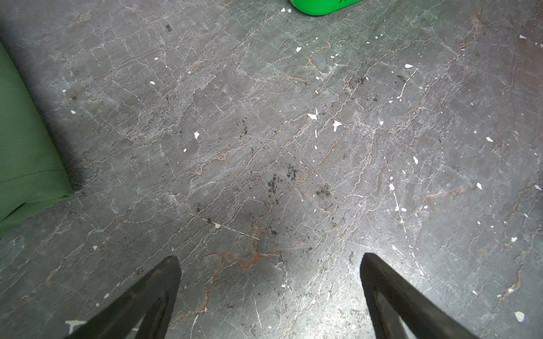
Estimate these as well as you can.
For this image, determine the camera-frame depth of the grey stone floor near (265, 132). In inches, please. 7.0in.
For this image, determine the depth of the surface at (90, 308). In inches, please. 5.3in.
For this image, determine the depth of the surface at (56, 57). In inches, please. 7.3in.
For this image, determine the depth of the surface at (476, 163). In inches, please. 7.2in.
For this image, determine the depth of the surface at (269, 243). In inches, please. 6.0in.
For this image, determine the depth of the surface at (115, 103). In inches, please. 6.9in.
